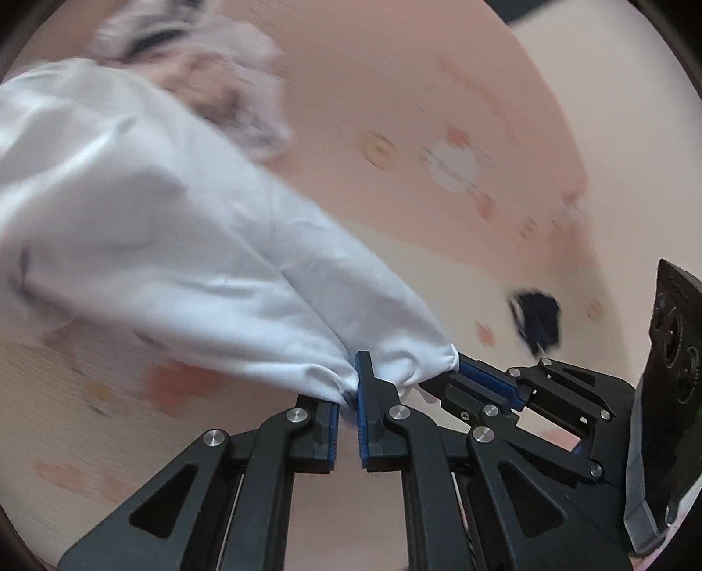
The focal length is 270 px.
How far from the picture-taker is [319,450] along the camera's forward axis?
65mm

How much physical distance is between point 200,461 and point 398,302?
98 millimetres

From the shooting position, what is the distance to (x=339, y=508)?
0.494 ft

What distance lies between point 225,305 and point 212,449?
4.9cm

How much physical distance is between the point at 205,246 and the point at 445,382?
0.13 m

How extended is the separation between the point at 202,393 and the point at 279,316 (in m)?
0.10

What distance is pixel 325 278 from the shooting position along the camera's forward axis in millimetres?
109

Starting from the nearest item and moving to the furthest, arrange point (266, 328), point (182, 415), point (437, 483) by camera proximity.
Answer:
1. point (437, 483)
2. point (266, 328)
3. point (182, 415)

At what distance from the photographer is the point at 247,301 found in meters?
0.09

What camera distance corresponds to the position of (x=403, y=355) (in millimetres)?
120

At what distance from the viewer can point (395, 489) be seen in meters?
0.18

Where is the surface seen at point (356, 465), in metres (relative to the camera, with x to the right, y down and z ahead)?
(0.007, 0.130, 0.175)

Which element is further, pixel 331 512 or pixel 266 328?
pixel 331 512

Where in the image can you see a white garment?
(176, 229)

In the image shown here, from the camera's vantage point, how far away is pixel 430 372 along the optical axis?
0.12 metres

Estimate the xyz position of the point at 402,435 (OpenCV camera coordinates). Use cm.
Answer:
(1.5, 4.0, 6.8)

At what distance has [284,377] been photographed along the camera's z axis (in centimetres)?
8.7
